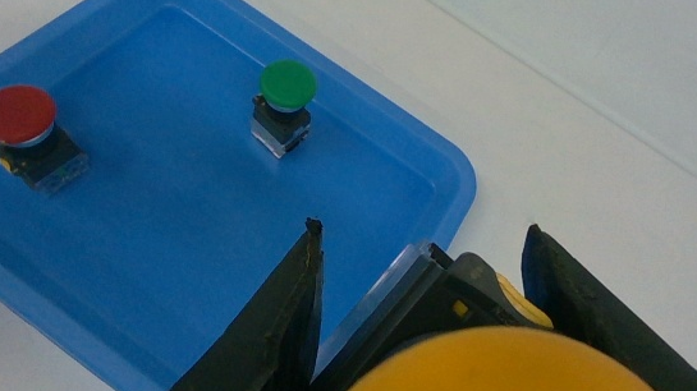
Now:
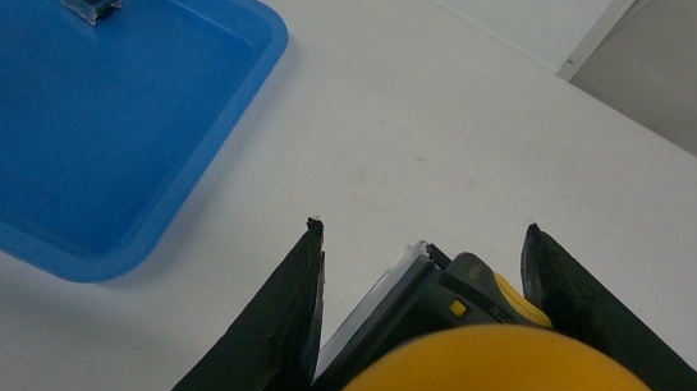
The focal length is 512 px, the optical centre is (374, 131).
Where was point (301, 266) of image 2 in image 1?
on the gripper
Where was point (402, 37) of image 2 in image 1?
[591, 172]
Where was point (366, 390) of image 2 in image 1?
on the gripper
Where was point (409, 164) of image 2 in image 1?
hidden
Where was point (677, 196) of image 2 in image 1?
out of view
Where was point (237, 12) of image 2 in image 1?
[422, 149]
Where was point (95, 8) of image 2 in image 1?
[284, 145]
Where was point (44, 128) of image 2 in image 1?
[228, 280]
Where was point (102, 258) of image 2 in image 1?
out of view
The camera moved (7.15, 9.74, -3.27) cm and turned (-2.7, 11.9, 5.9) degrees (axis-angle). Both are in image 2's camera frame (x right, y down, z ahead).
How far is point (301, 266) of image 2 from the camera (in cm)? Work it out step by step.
In image 1: it moves with the camera, so can't triangulate
Depth ≈ 8.4 cm
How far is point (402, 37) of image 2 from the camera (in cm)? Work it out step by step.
In image 1: (591, 172)
Lens distortion: small
Corrected for the turn = (591, 172) rotated by (2.7, -11.9, -5.9) degrees = (476, 130)
Shift in y = 130 − 37 = 93 px
Pixels from centre = 130 − 131 = -1 px
Depth = (focal length × move down − pixels from centre × move ahead) / shift = (512 × 9.74 − (-1) × (-3.27)) / 93 = (4986.88 − 3.27) / 93 = 4983.61 / 93 = 53.6 cm
